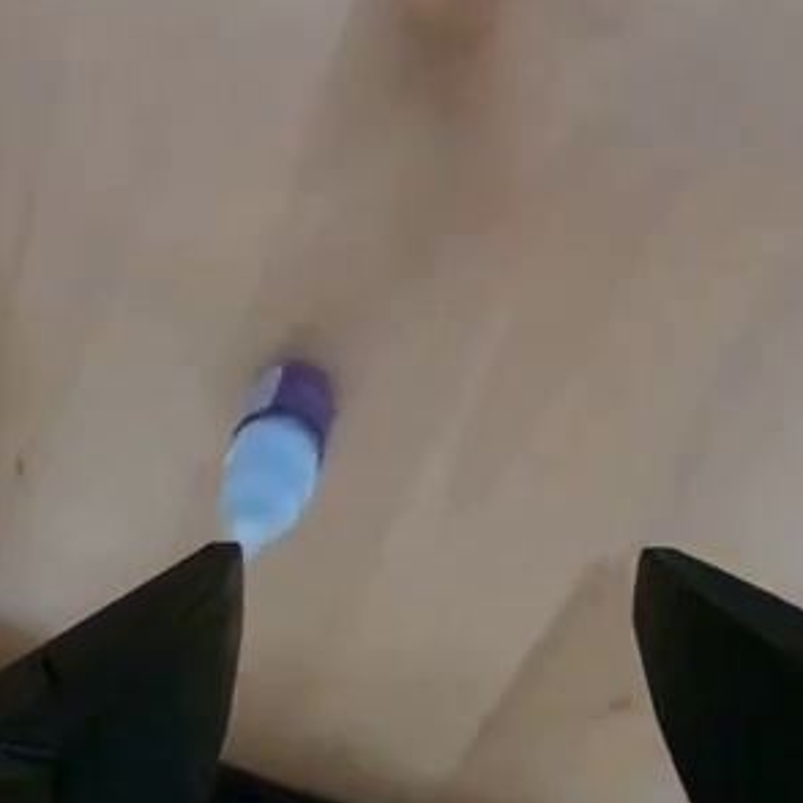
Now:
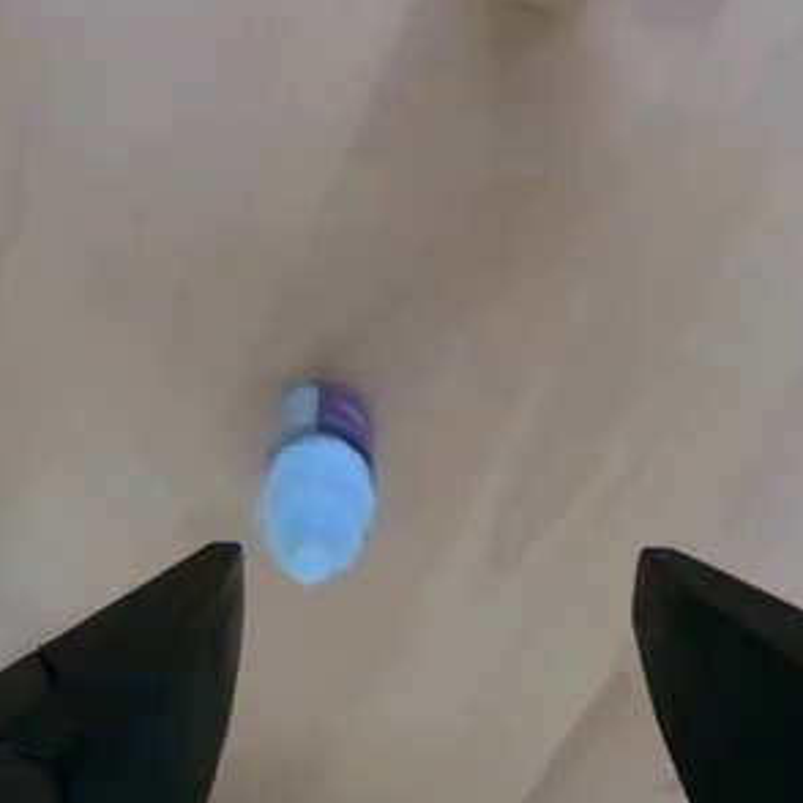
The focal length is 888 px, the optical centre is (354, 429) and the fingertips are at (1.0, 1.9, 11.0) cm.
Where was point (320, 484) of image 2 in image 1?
[270, 460]
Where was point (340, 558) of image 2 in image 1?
[281, 523]
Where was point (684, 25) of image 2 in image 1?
[590, 51]
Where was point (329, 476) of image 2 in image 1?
[278, 453]
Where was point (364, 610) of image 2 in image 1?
[337, 549]
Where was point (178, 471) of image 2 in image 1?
[176, 430]
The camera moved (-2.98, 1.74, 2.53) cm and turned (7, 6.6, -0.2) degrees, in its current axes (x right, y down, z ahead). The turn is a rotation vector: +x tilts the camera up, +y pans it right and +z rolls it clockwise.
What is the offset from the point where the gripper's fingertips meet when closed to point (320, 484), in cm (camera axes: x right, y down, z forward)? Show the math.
Same point in image 1: (270, 460)
Lens distortion: small
Without the rotation = (270, 460) rotated by (-7, -6.6, 0.2) degrees = (163, 571)
Disparity in x = 163 − 320 = -157 px
Pixels from centre = 163 − 354 = -191 px
Depth = (focal length × move right − pixels from centre × move ahead) ÷ disparity = (888 × (-2.98) − (-191) × 2.53) ÷ (-157) = (-2646.24 − (-483.23)) ÷ (-157) = -2163.01 ÷ (-157) = 13.8 cm
Right of the camera = (x − centre x) × depth ÷ focal length = (320 − 354) × 13.8 ÷ 888 = -0.5 cm
Down from the camera = (y − centre y) × depth ÷ focal length = (484 − 429) × 13.8 ÷ 888 = 0.9 cm
Offset = (right, down, depth) − fingertips = (-0.5, 0.9, 13.8) − (1.0, 1.9, 11.0) = (-1.5, -1.0, 2.8) cm
Between the fingers? no
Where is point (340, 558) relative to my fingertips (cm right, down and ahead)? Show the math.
Same point in image 1: (281, 523)
Lens distortion: small
Without the rotation = (281, 523) rotated by (-7, -6.6, 0.2) degrees = (173, 637)
Disparity in x = 173 − 340 = -167 px
Pixels from centre = 173 − 354 = -181 px
Depth = (focal length × move right − pixels from centre × move ahead) ÷ disparity = (888 × (-2.98) − (-181) × 2.53) ÷ (-167) = (-2646.24 − (-457.93)) ÷ (-167) = -2188.31 ÷ (-167) = 13.1 cm
Right of the camera = (x − centre x) × depth ÷ focal length = (340 − 354) × 13.1 ÷ 888 = -0.2 cm
Down from the camera = (y − centre y) × depth ÷ focal length = (558 − 429) × 13.1 ÷ 888 = 1.9 cm
Offset = (right, down, depth) − fingertips = (-0.2, 1.9, 13.1) − (1.0, 1.9, 11.0) = (-1.2, 0.0, 2.1) cm
Between the fingers? no
